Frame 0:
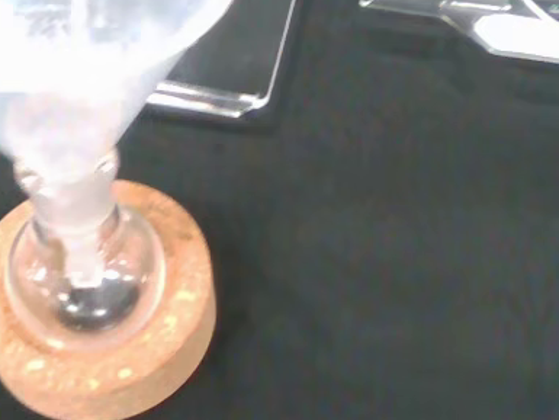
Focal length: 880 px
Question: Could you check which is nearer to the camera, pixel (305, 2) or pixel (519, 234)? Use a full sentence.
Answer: Between pixel (305, 2) and pixel (519, 234), the one more in the foreground is pixel (519, 234).

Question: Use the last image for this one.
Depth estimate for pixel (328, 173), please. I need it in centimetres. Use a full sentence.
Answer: Pixel (328, 173) appears at a camera distance of 35.7cm.

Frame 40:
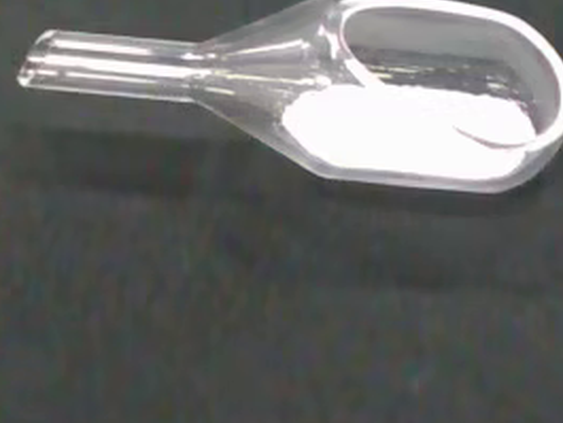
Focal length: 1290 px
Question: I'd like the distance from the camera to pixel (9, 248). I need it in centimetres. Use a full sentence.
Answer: Pixel (9, 248) sits 25.9cm from the camera.

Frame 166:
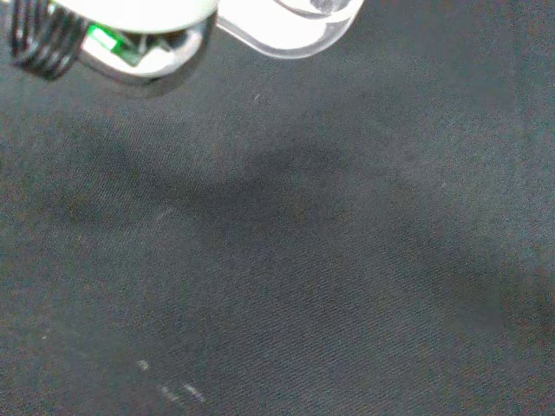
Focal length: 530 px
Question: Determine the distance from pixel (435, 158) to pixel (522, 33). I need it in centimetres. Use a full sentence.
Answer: Pixel (435, 158) and pixel (522, 33) are 9.3cm apart.

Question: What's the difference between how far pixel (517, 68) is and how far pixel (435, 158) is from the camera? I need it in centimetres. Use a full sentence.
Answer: Relative to pixel (435, 158), pixel (517, 68) is further back by 3.4cm.

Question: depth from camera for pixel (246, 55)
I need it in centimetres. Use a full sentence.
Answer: The range from the camera to pixel (246, 55) is 20.1cm.

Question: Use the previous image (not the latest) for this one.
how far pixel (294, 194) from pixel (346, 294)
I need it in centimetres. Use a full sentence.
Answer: In the real scene, pixel (294, 194) and pixel (346, 294) are separated by 2.6cm, point to point.

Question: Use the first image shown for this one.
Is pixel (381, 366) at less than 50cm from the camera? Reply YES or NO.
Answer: YES

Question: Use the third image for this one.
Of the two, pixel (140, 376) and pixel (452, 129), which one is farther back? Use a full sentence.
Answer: As for pixel (140, 376) and pixel (452, 129), the farther away is pixel (452, 129).

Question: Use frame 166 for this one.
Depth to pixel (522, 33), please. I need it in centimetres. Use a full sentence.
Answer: Pixel (522, 33) lies at roughly 24.1cm from the camera.

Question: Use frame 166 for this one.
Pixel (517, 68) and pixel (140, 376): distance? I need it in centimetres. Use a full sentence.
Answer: The direct distance between pixel (517, 68) and pixel (140, 376) works out to 19.4cm.

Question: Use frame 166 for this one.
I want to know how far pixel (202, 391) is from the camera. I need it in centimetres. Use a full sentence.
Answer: The picture puts pixel (202, 391) at a depth of 13.8cm.

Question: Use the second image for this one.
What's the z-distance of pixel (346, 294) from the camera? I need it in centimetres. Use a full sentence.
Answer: Measured from the camera, pixel (346, 294) is 24.6cm away.

